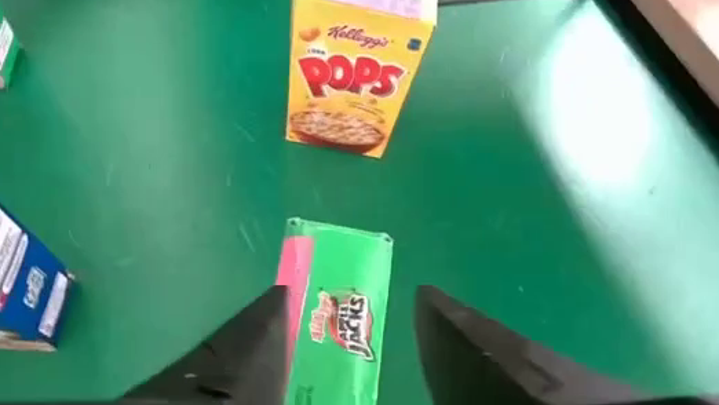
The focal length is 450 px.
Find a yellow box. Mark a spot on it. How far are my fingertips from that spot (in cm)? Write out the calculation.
Where the fingertips would meet: at (363, 308), depth ~ 10.9 cm
Yellow box: at (364, 28), depth ~ 23.2 cm
Ahead = object depth - fingertip depth = 23.2 - 10.9 = 12.3 cm
Right of the fingertips ~ 1.3 cm
Down from the fingertips ~ -12.5 cm
Total distance = sqrt(ahead**2 + right**2 + down**2) = sqrt(12.3**2 + 1.3**2 + (-12.5)**2) = 17.6 cm
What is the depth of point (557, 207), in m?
0.328
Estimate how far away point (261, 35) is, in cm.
37.1
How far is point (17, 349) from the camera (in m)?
0.245
